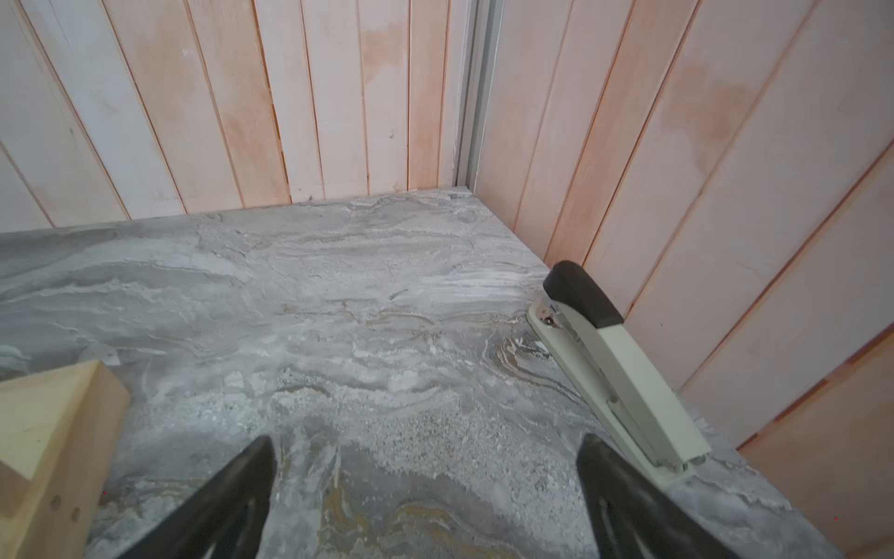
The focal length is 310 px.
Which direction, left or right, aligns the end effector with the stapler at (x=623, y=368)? right
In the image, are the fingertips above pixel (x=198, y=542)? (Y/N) Y
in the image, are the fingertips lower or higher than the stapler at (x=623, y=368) lower
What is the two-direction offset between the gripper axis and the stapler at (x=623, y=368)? 12.8 cm to the right, 5.6 cm down
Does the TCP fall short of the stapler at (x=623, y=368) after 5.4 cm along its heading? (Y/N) Y
